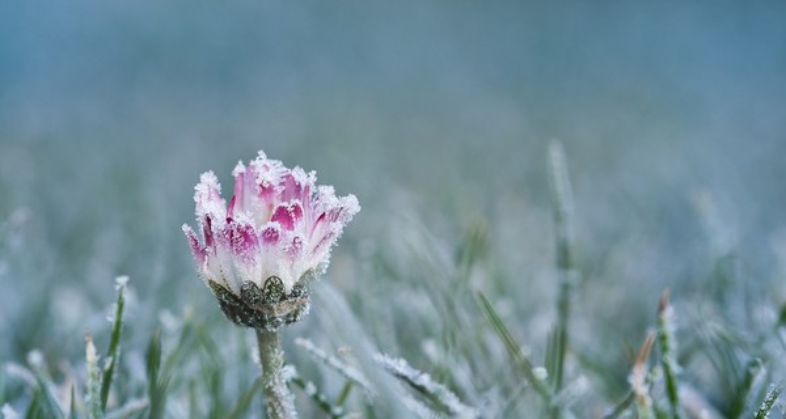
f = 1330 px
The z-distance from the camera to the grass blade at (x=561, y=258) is 6 in.
